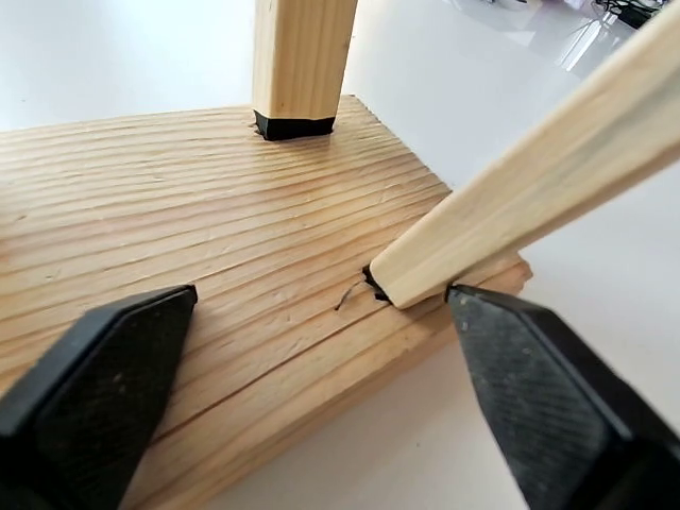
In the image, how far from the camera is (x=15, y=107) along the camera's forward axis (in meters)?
0.153

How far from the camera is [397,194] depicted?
0.147 meters

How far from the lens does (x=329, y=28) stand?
13.1cm

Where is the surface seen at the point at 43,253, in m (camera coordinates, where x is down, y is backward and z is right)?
(-0.006, -0.095, -0.085)

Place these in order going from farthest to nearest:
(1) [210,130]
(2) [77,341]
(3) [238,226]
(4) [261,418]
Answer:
(1) [210,130], (3) [238,226], (4) [261,418], (2) [77,341]

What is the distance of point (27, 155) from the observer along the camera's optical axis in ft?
0.390

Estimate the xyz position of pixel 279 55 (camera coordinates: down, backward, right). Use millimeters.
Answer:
(-88, -131, -21)

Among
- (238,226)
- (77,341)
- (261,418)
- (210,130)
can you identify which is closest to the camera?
(77,341)

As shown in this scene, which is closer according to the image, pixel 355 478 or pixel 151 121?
pixel 355 478

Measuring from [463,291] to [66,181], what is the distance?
13.7cm

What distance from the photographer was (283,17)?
12.1cm

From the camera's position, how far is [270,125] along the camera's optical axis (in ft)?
0.491

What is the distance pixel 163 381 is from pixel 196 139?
0.349 ft

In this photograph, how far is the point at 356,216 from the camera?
5.13 inches

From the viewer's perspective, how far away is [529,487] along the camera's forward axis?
0.201 feet

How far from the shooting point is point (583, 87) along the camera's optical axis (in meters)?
0.058

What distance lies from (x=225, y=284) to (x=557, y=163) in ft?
0.290

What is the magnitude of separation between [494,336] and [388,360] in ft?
0.111

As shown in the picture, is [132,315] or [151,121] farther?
[151,121]

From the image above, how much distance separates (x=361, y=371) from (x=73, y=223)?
100 millimetres

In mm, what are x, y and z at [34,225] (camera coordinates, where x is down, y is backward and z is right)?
(-15, -101, -93)

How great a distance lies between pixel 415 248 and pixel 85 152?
0.422 ft

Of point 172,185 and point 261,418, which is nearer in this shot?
point 261,418
